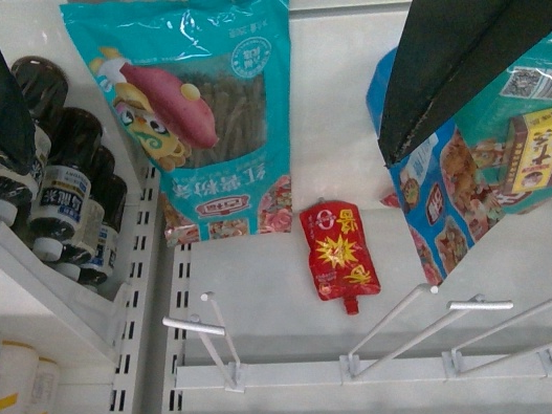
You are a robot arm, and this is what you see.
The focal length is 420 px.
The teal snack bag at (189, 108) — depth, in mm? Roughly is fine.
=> 437
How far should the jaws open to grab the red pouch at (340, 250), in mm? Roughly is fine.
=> 93
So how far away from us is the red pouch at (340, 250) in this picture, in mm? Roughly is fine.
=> 642
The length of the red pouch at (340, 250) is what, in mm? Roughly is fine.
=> 178
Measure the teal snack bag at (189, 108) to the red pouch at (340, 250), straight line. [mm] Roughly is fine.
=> 325
